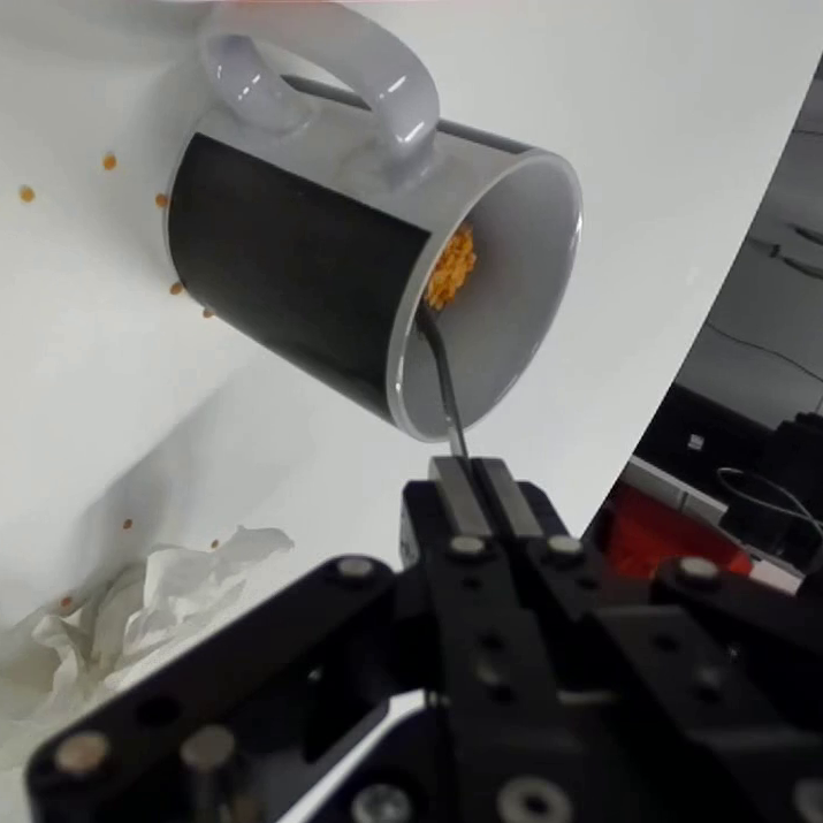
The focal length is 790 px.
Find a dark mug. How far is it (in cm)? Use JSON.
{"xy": [333, 182], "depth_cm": 20.7}
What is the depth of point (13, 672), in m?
0.282
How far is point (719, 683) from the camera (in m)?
0.089
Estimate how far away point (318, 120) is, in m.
0.218
